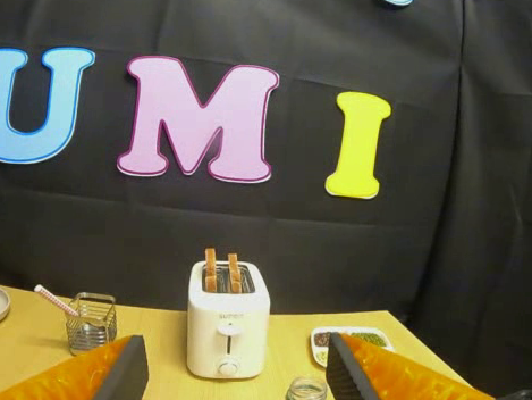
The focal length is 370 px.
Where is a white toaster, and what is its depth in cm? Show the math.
Position in the image: (225, 314)
Endpoints: (187, 319), (268, 319)
Apparent size = 268 - 187 = 81 px
True size ≈ 11.7 cm
Depth = focal length * true size / apparent size = 370 * 11.7 / 81 = 53.4 cm
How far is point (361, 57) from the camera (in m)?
0.882
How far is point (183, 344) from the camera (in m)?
0.623
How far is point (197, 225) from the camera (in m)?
0.837
